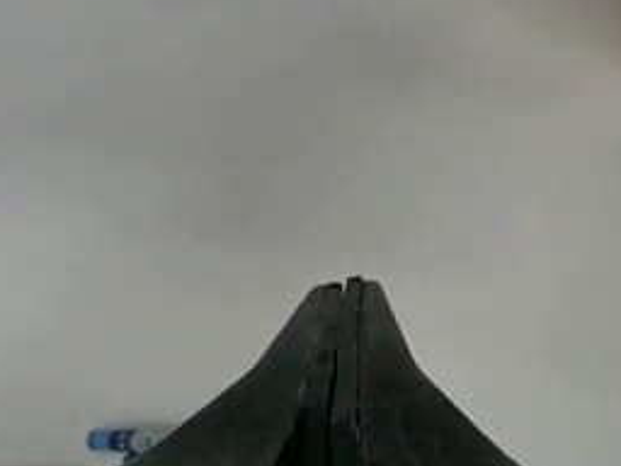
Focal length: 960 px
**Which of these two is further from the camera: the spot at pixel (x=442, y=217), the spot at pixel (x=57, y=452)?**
The spot at pixel (x=57, y=452)

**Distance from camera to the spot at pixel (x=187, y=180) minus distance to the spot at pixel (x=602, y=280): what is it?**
5.0 in

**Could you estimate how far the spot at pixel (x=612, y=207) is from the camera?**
12.3 in

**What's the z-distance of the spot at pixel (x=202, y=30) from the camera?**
18.1 in

